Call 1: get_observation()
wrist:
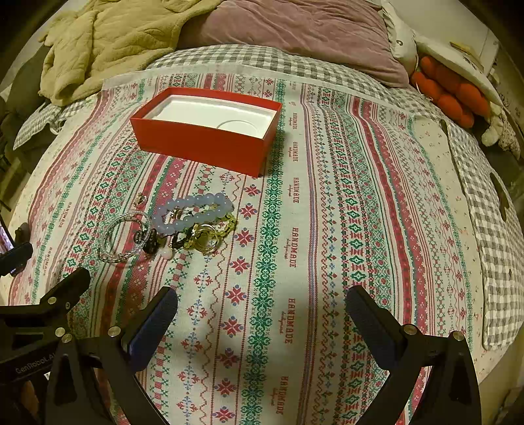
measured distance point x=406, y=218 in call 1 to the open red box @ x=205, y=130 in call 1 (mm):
274
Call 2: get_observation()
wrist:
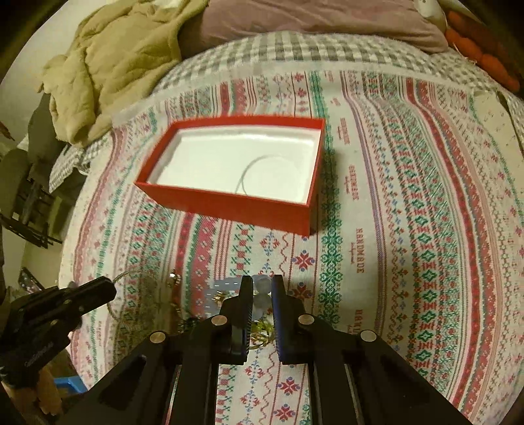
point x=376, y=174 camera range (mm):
177
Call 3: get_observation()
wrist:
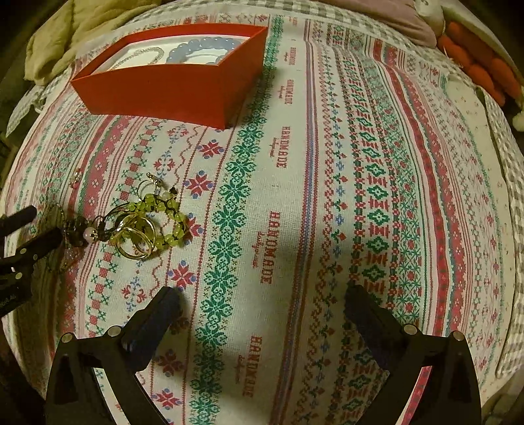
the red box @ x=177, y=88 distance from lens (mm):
100
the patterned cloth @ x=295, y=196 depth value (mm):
117
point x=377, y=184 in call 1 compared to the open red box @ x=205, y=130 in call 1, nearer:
open red box @ x=205, y=130 in call 1
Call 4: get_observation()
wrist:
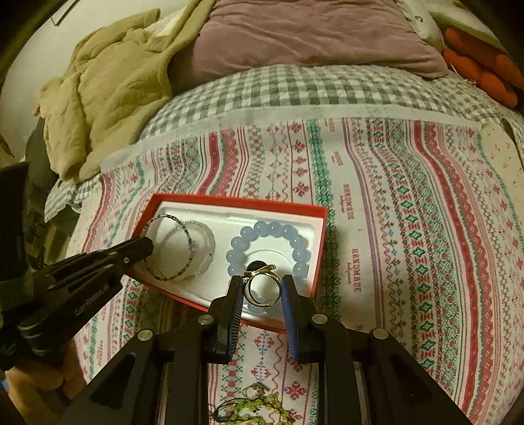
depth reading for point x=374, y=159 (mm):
210
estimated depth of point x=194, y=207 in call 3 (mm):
116
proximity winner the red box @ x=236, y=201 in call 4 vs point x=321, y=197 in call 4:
red box @ x=236, y=201 in call 4
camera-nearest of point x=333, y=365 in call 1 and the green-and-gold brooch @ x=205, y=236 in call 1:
point x=333, y=365 in call 1
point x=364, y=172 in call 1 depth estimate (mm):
252
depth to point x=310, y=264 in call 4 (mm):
141
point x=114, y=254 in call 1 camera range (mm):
170
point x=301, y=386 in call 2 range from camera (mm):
129
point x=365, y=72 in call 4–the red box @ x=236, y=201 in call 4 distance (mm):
393
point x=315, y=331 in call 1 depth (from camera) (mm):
156
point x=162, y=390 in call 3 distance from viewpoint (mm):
83
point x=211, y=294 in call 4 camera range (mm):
152
